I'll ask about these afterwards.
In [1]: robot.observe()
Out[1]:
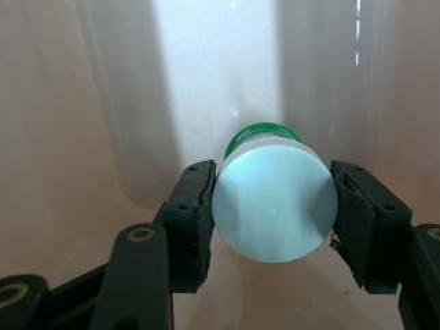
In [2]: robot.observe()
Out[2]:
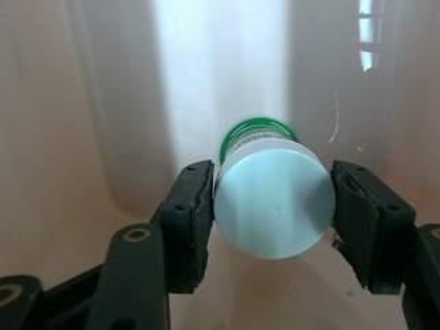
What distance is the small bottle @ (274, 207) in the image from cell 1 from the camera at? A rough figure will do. 9 cm
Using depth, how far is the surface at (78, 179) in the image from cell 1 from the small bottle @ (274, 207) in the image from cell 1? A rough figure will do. 12 cm
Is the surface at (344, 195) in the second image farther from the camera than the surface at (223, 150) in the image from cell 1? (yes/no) No
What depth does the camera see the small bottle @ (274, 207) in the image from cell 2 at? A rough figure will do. 8 cm
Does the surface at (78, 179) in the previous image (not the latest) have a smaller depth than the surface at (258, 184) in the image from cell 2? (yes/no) No
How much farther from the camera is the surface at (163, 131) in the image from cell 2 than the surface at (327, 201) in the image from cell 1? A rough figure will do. 5 cm
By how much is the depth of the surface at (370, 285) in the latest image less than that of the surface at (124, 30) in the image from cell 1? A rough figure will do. 7 cm
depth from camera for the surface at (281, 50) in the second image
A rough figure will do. 13 cm
